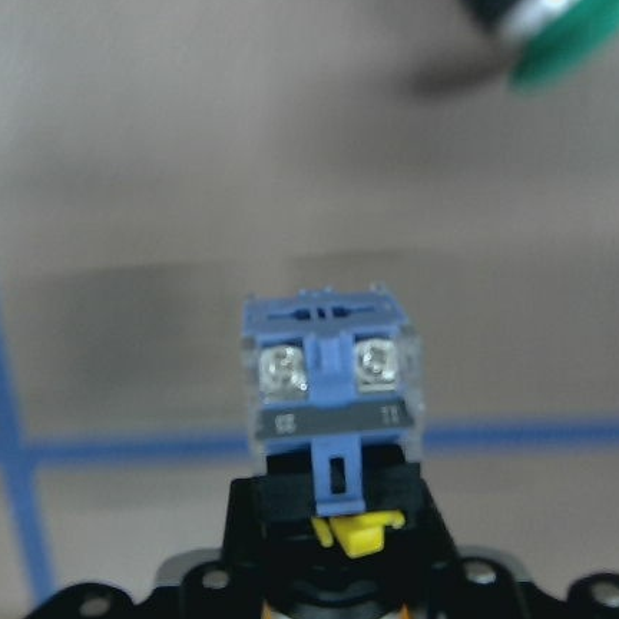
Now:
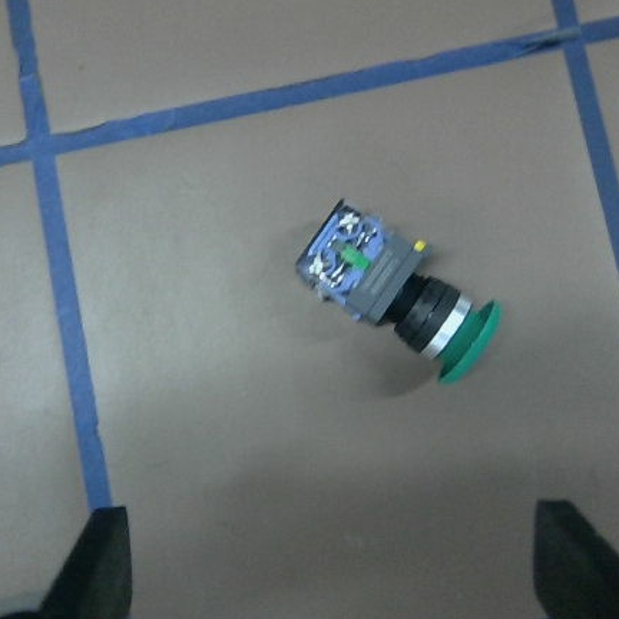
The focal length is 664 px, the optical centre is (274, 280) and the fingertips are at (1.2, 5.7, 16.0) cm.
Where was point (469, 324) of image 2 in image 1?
out of view
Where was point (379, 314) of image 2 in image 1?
out of view
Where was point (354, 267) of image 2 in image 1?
out of view
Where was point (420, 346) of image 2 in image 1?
[494, 14]
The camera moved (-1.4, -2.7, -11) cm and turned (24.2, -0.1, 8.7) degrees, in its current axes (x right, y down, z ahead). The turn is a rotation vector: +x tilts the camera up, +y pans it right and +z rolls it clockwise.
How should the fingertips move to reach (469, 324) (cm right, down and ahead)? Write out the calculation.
Match in image 1: out of view, so can't triangulate
Depth by eye ≈ 25.3 cm
Right of the camera = (x − centre x) × depth / focal length = (469 − 274) × 25.3 / 664 = 7.4 cm
Down from the camera = (y − centre y) × depth / focal length = (324 − 280) × 25.3 / 664 = 1.7 cm
From the fingertips = (right, down, depth) − fingertips = (7.4, 1.7, 25.3) − (1.2, 5.7, 16.0) = (6.2, -4.0, 9.3) cm
Would the fingertips close on that exact spot? no
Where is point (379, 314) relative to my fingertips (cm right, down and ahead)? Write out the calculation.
Match in image 1: out of view, so can't triangulate
Depth by eye ≈ 25.3 cm
Right of the camera = (x − centre x) × depth / focal length = (379 − 274) × 25.3 / 664 = 4.0 cm
Down from the camera = (y − centre y) × depth / focal length = (314 − 280) × 25.3 / 664 = 1.3 cm
From the fingertips = (right, down, depth) − fingertips = (4.0, 1.3, 25.3) − (1.2, 5.7, 16.0) = (2.8, -4.4, 9.3) cm
Would the fingertips close on that exact spot? no
